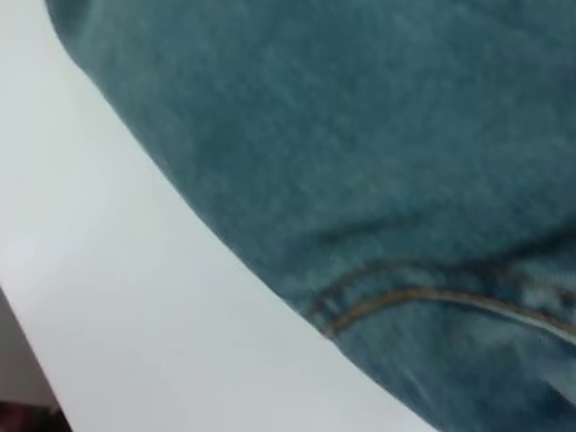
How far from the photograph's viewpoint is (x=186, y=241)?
33.6 centimetres

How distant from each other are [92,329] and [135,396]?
28 mm

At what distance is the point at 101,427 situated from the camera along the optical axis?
33.8 centimetres

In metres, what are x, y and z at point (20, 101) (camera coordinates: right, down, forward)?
(-0.094, -0.041, 0.386)

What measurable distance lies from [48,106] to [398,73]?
139mm

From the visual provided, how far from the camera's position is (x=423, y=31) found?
11.69 inches

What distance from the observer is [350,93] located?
0.304 meters

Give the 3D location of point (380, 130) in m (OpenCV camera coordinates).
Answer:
(0.025, -0.023, 0.296)

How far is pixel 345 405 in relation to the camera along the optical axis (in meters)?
0.297

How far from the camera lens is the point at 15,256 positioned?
37.3 cm

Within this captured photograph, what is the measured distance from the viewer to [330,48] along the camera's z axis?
0.311 meters

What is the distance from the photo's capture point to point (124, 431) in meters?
0.333

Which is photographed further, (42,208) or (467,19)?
(42,208)

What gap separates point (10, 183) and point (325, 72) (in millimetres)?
132

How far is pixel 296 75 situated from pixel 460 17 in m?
0.050

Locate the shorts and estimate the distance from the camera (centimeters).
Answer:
(480, 68), 28.7 centimeters
